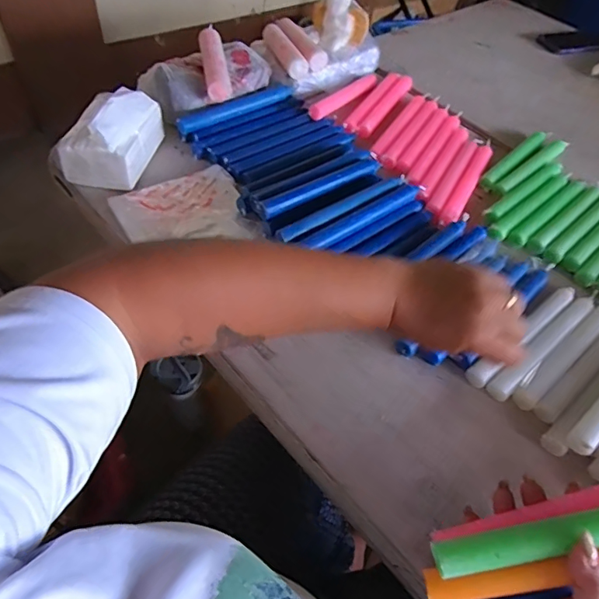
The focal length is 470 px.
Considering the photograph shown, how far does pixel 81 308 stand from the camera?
0.257 m

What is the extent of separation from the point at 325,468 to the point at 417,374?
140 mm

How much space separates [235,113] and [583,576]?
67.0cm

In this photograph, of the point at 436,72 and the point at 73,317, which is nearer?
the point at 73,317

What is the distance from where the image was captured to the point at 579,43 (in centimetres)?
106.5

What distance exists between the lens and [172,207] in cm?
58.3

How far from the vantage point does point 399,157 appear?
0.696 meters

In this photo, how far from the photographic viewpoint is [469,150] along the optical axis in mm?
729

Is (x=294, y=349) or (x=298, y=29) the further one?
(x=298, y=29)

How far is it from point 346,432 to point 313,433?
0.031 meters

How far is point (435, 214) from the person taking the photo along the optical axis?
628 mm

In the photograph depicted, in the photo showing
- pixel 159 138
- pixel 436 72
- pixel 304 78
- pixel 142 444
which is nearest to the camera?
pixel 159 138

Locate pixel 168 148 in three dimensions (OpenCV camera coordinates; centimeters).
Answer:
(-18.9, -21.8, 67.3)

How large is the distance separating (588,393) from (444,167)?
370 mm

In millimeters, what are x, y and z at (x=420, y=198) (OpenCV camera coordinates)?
(164, -137, 632)

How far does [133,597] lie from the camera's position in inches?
8.66

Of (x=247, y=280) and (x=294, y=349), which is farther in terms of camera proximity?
(x=294, y=349)

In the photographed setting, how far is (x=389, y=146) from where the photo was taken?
0.709 meters

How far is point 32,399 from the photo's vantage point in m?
0.218

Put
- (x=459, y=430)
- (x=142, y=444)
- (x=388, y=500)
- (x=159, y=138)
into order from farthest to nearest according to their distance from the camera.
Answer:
(x=142, y=444)
(x=159, y=138)
(x=459, y=430)
(x=388, y=500)

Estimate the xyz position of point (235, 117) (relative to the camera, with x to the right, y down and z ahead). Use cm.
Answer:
(-9.7, -27.3, 69.8)

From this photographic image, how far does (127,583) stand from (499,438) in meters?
0.367

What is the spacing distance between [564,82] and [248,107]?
680 millimetres
